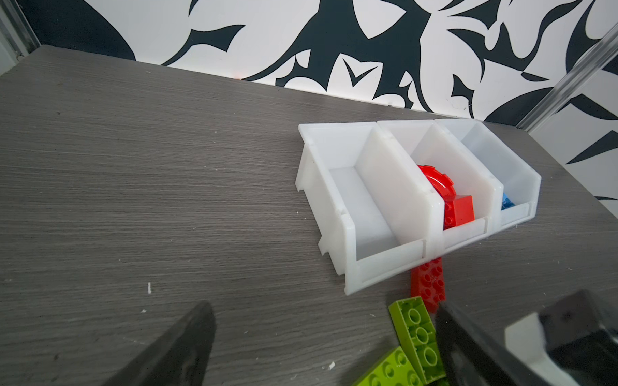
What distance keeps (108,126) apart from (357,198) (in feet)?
1.151

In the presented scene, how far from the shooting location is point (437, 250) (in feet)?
0.866

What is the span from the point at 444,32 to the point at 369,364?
1.949 ft

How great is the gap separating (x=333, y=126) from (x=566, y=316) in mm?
254

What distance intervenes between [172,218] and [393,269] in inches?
9.69

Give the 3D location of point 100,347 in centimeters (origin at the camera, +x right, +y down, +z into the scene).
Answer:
(-15.9, 11.1, 18.9)

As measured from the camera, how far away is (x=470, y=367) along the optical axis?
67mm

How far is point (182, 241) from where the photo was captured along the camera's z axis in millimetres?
249

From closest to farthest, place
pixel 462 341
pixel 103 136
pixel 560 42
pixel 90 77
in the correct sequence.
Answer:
pixel 462 341 → pixel 103 136 → pixel 90 77 → pixel 560 42

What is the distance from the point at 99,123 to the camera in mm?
319

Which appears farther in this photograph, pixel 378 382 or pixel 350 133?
pixel 350 133

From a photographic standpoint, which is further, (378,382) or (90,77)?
(90,77)

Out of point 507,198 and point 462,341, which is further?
point 507,198

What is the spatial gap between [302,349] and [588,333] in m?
0.190

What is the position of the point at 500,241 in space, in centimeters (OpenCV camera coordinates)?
(30.6, 7.2, 34.8)

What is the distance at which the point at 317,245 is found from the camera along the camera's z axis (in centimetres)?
27.7

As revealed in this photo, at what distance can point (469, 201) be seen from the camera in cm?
29.1

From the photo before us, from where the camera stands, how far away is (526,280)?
1.027 feet

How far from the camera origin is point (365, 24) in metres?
0.448

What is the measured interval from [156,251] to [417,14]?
0.579m

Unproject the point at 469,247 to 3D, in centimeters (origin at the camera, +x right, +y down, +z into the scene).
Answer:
(23.7, 7.4, 32.7)

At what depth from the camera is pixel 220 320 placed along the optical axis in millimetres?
214

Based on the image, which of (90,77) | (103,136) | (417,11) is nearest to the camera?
(103,136)
